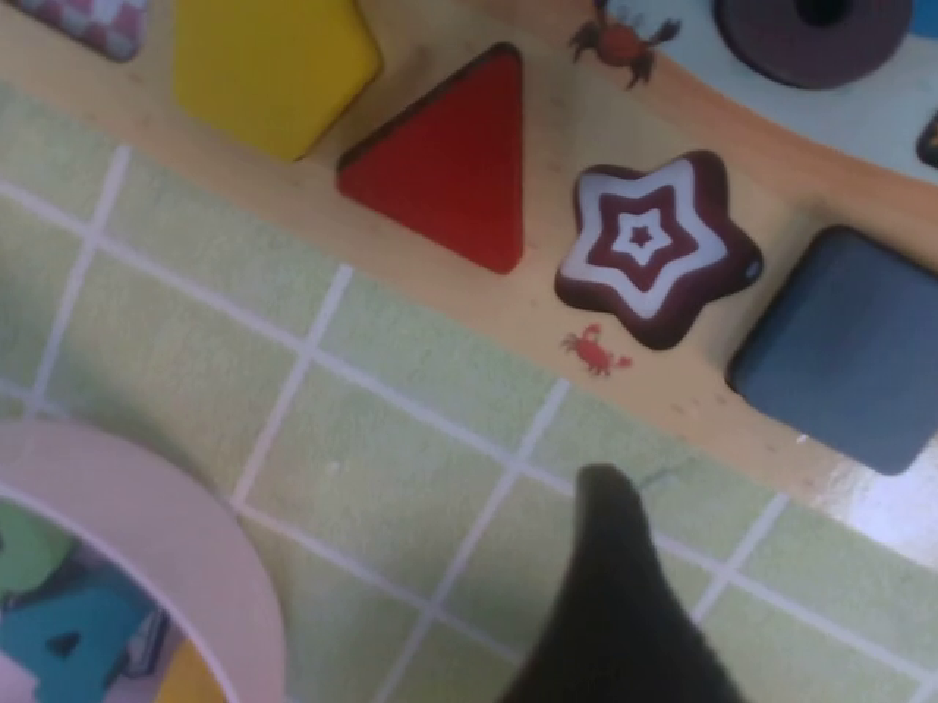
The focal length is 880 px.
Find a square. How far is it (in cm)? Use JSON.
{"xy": [850, 352], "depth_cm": 15.8}
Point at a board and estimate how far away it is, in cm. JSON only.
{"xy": [557, 117], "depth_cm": 16.2}
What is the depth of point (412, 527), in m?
0.196
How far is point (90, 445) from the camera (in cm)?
17.4
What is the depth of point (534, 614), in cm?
19.7
